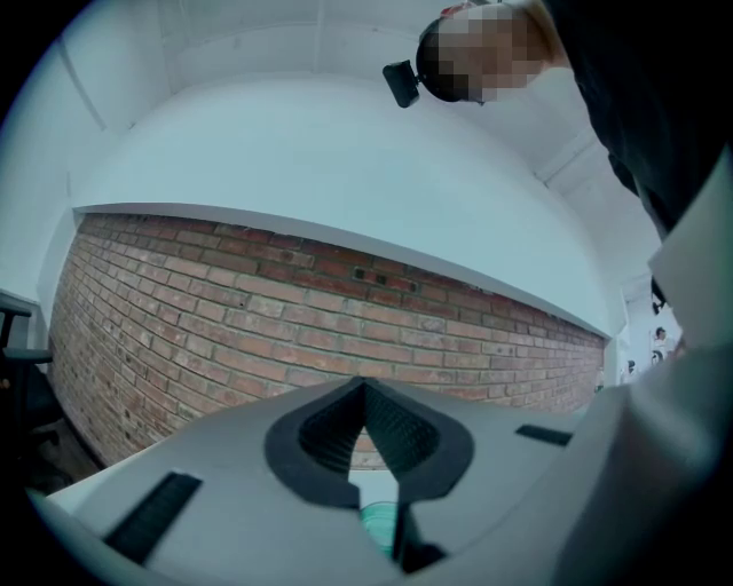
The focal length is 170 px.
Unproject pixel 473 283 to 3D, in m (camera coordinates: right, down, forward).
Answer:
(0.394, -0.038, 0.574)

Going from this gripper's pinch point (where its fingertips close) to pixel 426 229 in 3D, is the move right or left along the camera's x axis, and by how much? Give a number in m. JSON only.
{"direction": "right", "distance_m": 0.174}

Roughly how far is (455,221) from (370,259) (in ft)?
1.05

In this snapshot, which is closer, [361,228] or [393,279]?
[361,228]

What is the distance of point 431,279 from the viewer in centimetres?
61.0

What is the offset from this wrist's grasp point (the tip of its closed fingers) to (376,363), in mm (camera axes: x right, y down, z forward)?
(22, 156, 386)

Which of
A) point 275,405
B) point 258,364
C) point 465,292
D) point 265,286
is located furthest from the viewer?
point 465,292

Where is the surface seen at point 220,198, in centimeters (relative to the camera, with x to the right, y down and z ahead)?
(-42.4, -27.8, 37.6)

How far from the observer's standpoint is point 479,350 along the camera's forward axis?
0.58m

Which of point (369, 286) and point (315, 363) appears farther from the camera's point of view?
point (369, 286)

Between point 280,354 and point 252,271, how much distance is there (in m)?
0.27

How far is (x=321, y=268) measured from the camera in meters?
0.54

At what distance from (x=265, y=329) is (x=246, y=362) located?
112 millimetres

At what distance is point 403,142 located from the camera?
59.7cm

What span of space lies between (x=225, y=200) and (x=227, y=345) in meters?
0.42

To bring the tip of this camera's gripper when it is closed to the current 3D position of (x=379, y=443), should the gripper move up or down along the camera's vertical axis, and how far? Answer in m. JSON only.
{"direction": "down", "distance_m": 0.039}

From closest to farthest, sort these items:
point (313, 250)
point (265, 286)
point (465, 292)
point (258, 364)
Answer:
point (258, 364), point (265, 286), point (313, 250), point (465, 292)

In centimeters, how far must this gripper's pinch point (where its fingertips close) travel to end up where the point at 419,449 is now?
5.7

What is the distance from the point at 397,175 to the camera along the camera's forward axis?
52.4cm

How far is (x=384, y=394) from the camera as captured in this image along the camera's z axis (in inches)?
3.27

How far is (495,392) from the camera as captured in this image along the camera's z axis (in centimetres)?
55.0

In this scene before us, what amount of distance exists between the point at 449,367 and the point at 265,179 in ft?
2.80

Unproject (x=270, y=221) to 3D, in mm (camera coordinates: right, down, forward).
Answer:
(-268, -204, 430)

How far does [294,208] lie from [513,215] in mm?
955

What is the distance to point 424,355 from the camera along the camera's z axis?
1.747ft

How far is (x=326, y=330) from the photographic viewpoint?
493 millimetres

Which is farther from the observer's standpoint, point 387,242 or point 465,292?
point 465,292
